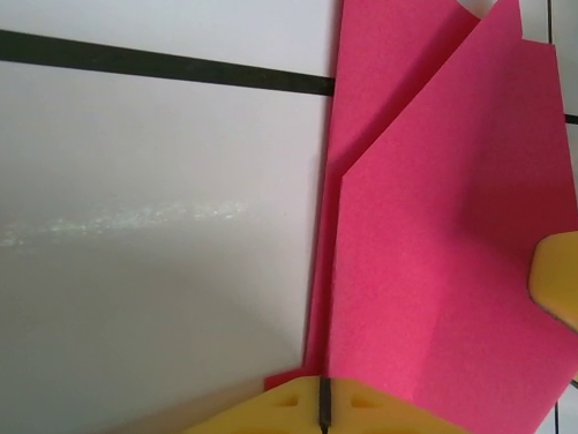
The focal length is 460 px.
Operator: Which has the larger distance to the camera, point (480,80) or point (190,66)?
Robot: point (480,80)
Operator: Compared with point (52,165), is point (279,359) farther from the camera?
Robot: yes
Operator: Point (167,49) — depth (m)?
Robot: 0.076 metres
Operator: Depth check: which is nearer the camera, point (124,40) or point (456,167)?
Robot: point (124,40)
Operator: Measure point (480,80) to point (124,40), straight line. Report lengths in m.
Robot: 0.102 metres
